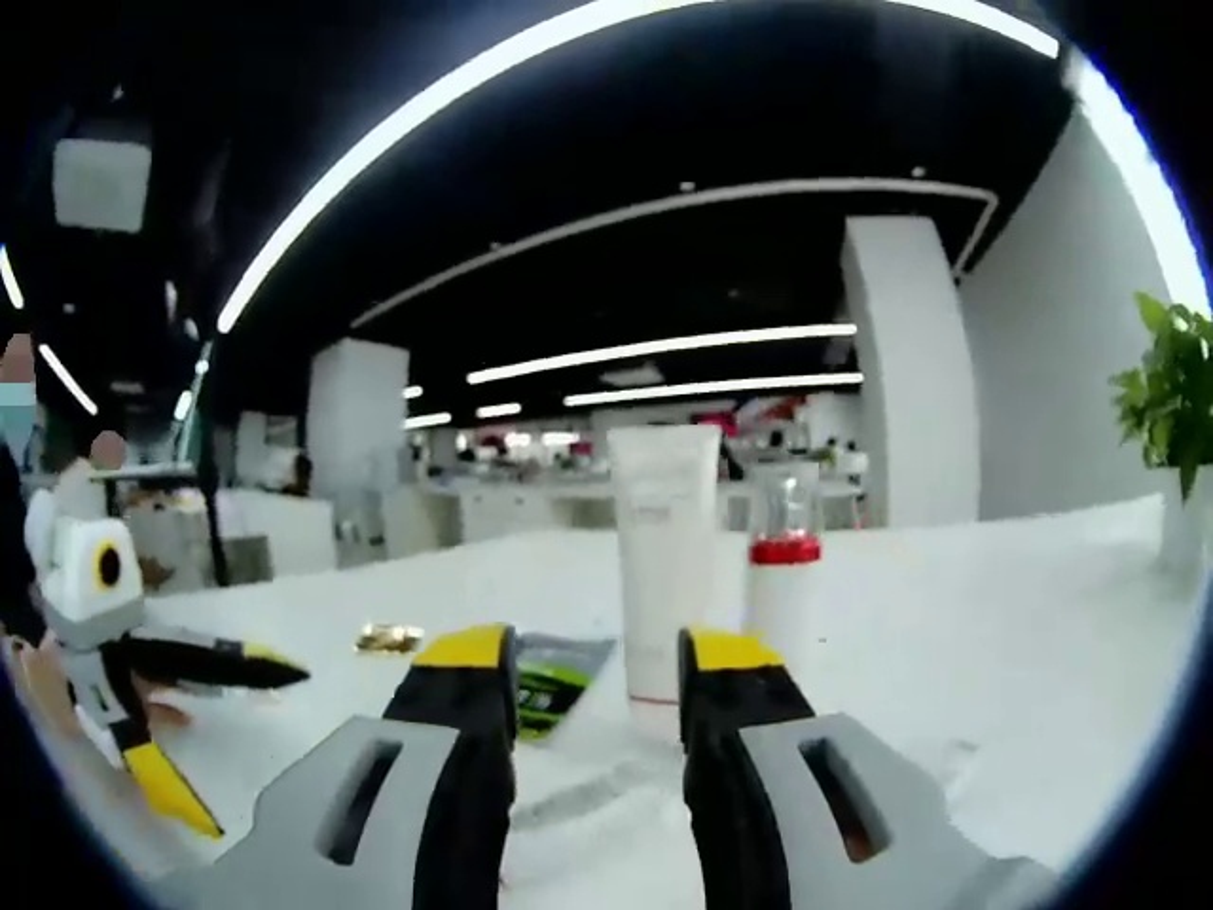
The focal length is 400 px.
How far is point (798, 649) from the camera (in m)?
0.16
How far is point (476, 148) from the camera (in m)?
1.90
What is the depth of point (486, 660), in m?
0.09
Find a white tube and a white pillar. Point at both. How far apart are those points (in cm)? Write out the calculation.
White tube: pixel (664, 465), depth ≈ 20.8 cm
White pillar: pixel (912, 345), depth ≈ 180.1 cm
Gap across the image ≈ 192.7 cm
Depth gap = 180.1 - 20.8 = 159.3 cm
Distance = sqrt(gap across the image^2 + depth gap^2) = sqrt(192.7^2 + 159.3^2) = 250.0 cm
